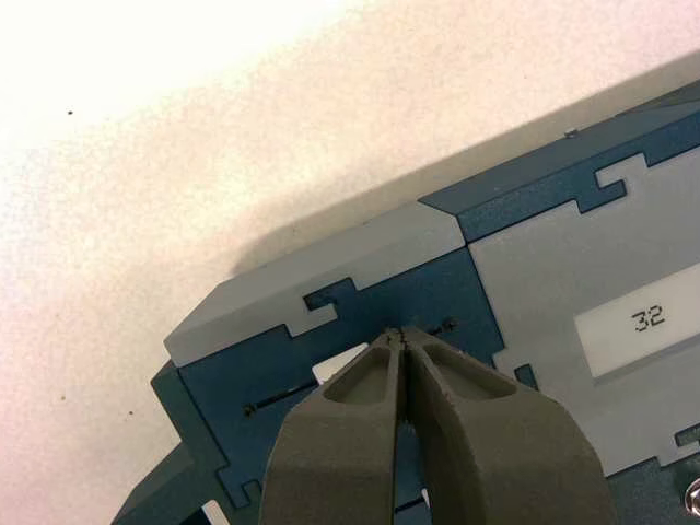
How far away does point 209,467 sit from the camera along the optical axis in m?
0.16

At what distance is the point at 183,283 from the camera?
0.23m

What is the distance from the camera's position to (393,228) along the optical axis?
0.17 meters

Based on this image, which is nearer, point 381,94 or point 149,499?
point 149,499

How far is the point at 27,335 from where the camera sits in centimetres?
23.7

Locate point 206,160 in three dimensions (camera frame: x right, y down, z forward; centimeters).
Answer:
(-6.7, -4.8, 22.5)

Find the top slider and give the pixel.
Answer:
(338,369)

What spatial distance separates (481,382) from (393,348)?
0.088 feet

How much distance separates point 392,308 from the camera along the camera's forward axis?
0.490 ft

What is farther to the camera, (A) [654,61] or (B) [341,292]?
(A) [654,61]

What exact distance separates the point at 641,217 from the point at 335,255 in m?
0.10

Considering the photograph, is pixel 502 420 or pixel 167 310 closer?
pixel 502 420

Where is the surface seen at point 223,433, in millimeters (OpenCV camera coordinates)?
(-41, 56, 155)

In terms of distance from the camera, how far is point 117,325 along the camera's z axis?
0.24m

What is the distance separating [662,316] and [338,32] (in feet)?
0.58

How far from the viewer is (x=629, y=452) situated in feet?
0.53

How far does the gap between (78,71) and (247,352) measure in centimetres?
15.9

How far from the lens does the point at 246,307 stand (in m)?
0.15
